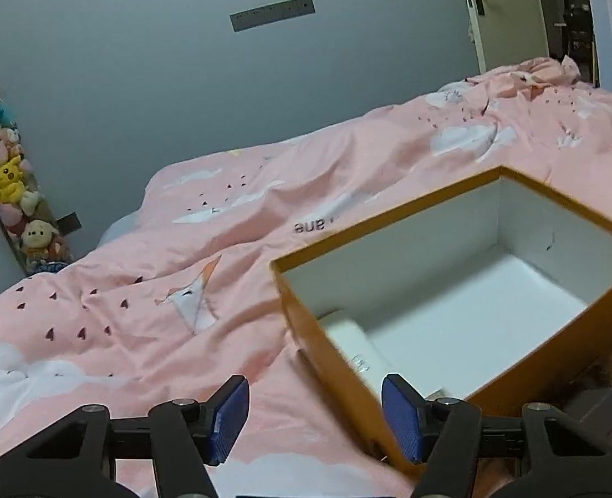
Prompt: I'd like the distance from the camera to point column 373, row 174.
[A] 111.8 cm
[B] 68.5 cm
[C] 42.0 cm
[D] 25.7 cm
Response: B

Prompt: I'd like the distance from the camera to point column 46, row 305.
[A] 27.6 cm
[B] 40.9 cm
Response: B

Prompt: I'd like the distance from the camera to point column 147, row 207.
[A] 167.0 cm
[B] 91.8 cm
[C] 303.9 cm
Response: B

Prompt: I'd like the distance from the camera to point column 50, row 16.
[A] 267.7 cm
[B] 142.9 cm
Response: B

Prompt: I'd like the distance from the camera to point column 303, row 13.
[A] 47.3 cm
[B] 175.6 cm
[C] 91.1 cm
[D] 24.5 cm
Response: B

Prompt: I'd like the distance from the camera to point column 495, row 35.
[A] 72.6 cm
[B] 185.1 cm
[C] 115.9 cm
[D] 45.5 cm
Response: B

